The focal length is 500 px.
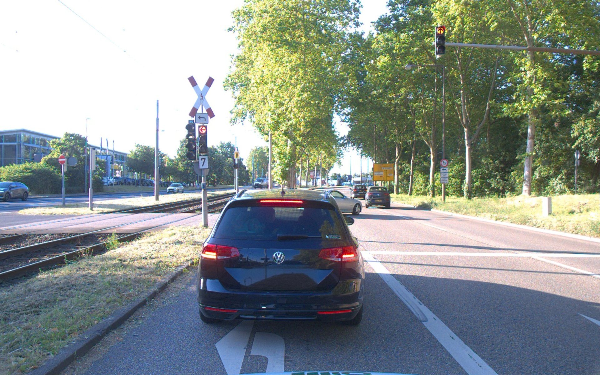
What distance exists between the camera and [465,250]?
40.6ft

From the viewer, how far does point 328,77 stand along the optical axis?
116 ft

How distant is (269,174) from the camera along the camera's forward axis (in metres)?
42.7

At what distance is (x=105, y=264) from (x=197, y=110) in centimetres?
779

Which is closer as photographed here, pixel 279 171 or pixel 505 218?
pixel 505 218

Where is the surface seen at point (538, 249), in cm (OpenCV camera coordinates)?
(589, 157, 1270)

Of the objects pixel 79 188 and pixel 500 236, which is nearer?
pixel 500 236

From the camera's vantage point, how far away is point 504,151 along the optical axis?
50.0m

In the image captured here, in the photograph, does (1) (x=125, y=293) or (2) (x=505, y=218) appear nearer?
(1) (x=125, y=293)

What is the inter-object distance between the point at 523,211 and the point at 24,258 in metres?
20.9

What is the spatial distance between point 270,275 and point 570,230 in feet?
51.5

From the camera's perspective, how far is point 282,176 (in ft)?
133

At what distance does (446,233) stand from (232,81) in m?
49.5

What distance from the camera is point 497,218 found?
23.5 m

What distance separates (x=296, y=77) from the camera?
1405 inches

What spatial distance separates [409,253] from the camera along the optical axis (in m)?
11.5

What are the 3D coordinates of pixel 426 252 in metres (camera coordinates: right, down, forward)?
(2.81, 1.51, 11.64)

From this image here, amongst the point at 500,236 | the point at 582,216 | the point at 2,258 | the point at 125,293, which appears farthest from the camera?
the point at 582,216

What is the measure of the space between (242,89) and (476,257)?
43825mm

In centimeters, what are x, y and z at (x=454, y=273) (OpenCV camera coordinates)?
(266, 151, 898)

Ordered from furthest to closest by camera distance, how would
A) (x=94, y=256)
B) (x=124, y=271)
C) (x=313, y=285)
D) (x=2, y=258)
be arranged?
(x=2, y=258), (x=94, y=256), (x=124, y=271), (x=313, y=285)

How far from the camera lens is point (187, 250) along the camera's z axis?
1046cm

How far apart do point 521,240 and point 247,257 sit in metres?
12.3
